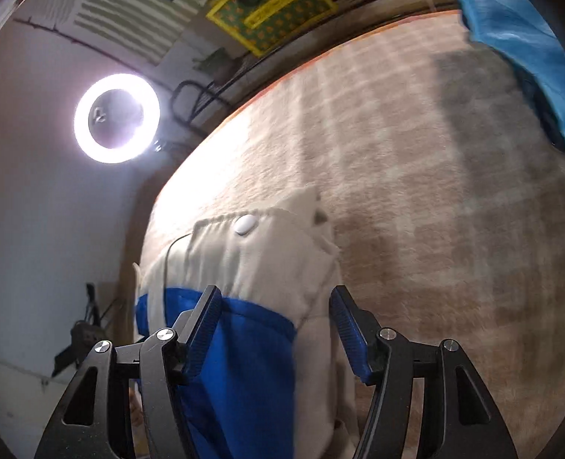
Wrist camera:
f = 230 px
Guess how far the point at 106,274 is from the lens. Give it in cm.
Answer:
Depth: 193.4 cm.
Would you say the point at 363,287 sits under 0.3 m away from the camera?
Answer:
yep
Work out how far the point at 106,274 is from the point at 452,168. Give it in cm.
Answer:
My estimate is 279.8 cm.
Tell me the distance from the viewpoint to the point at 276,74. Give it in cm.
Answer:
Approximately 98.0 cm.
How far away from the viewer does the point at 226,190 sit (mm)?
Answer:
That's 294 mm.
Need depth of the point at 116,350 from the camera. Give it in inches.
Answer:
The camera is 2.5 in from the point at 116,350.
